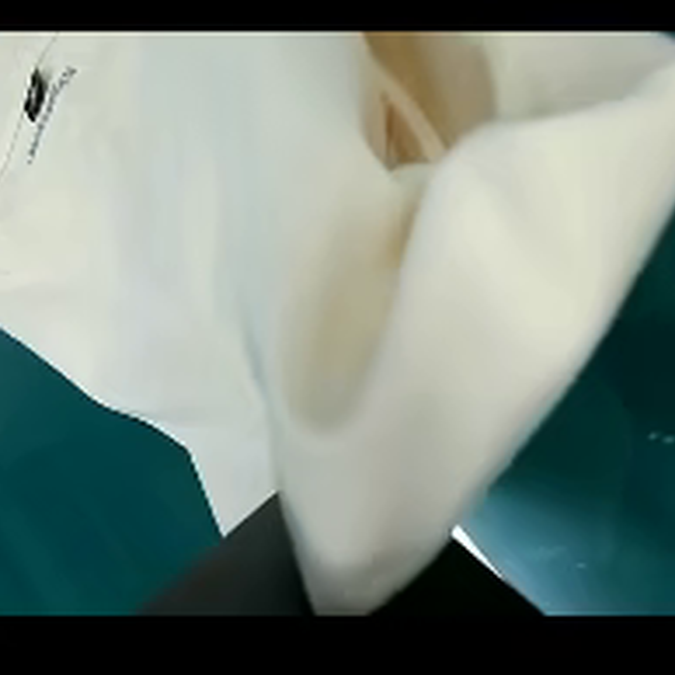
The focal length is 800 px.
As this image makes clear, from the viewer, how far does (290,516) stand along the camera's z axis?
0.135 meters

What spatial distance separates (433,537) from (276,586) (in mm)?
31

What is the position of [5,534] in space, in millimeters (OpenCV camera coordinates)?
(-180, 107, 421)

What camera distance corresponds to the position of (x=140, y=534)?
0.385 m

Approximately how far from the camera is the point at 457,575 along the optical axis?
0.115m

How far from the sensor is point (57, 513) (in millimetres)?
406

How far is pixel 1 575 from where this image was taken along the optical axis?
424mm

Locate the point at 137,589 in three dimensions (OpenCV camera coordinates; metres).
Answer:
(-0.100, 0.126, 0.389)

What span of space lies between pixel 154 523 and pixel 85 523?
0.045m

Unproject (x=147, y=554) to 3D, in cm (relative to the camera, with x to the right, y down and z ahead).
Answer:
(-9.3, 10.7, 38.5)

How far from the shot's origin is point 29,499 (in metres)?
0.413

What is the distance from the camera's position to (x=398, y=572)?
0.116 m

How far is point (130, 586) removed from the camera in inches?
15.38

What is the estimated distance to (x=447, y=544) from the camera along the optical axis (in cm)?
12.7
